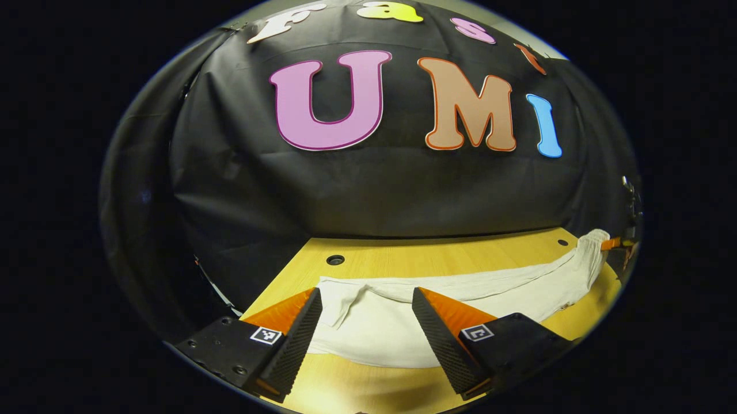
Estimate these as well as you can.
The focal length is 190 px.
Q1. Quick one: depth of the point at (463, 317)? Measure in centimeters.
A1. approximately 8.4 cm

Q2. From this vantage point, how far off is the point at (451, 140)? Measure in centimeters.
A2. approximately 37.3 cm

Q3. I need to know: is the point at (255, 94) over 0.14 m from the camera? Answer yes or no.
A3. yes

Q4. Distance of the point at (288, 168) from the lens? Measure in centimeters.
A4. approximately 42.6 cm

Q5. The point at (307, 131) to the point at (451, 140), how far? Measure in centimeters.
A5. approximately 34.0 cm

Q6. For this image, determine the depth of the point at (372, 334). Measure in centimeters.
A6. approximately 23.3 cm

